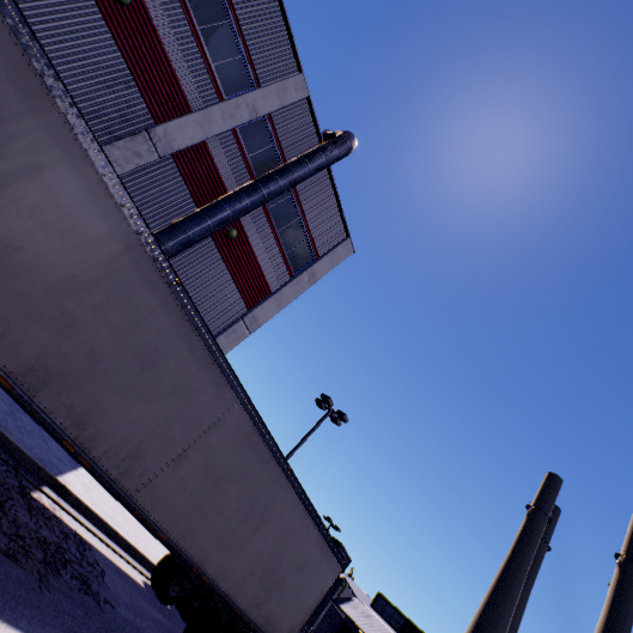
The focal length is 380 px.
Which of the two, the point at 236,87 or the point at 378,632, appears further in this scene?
the point at 378,632

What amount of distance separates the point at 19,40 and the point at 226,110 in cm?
1030

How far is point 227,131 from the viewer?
47.3 feet

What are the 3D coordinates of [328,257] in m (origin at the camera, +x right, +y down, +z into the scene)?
(0.60, -3.09, 19.61)

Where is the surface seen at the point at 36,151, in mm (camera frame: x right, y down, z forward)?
(-3770, -2239, 5162)

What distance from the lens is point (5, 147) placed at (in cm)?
496

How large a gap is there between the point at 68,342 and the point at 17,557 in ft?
9.94

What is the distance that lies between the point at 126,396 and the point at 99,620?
3.54 m

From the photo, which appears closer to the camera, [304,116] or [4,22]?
[4,22]

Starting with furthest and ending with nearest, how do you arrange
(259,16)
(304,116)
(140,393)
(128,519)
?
(304,116) > (259,16) > (128,519) > (140,393)

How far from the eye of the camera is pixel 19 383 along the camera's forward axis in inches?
223

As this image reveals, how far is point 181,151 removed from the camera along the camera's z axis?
537 inches

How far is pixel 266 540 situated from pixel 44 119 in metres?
9.59

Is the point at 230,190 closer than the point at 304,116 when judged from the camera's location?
Yes

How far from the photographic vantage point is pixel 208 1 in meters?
13.1

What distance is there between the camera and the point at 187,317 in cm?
711

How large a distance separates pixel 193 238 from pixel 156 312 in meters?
6.74

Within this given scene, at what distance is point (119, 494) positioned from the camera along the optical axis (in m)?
6.97

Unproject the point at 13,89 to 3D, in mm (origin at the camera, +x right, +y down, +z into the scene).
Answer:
(-3875, -2922, 4867)

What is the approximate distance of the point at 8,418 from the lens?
9354 millimetres

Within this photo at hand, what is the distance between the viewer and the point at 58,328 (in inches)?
229

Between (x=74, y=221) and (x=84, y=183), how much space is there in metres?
0.58

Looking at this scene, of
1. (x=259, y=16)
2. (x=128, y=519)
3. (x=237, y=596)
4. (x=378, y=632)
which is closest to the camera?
(x=237, y=596)
